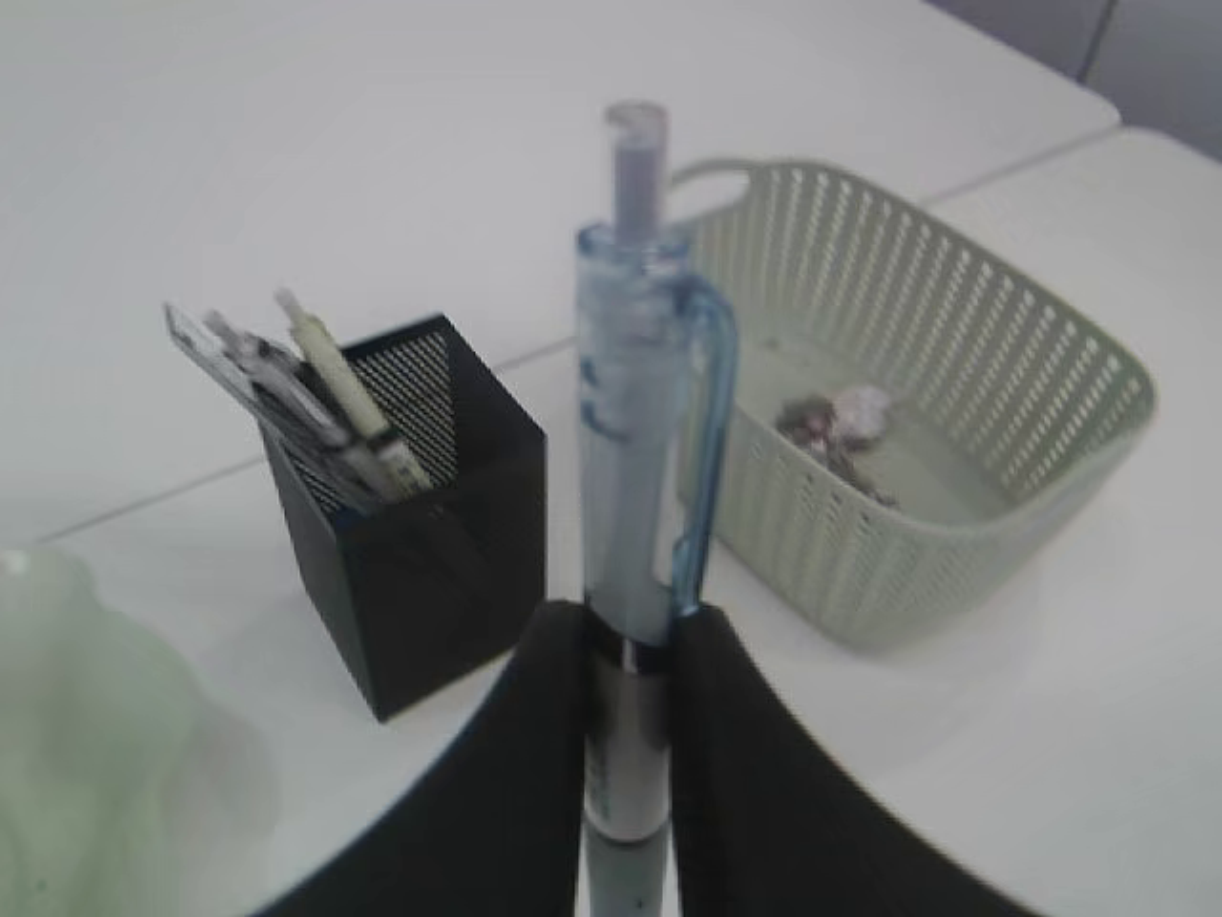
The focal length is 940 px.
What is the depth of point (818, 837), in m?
0.071
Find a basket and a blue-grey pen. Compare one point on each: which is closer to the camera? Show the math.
Basket: at (850, 287), depth ≈ 47.0 cm
Blue-grey pen: at (646, 314), depth ≈ 8.9 cm
Depths: 8.9 < 47.0
Closer to the camera: blue-grey pen
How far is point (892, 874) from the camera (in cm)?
6.6
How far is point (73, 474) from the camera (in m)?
0.409
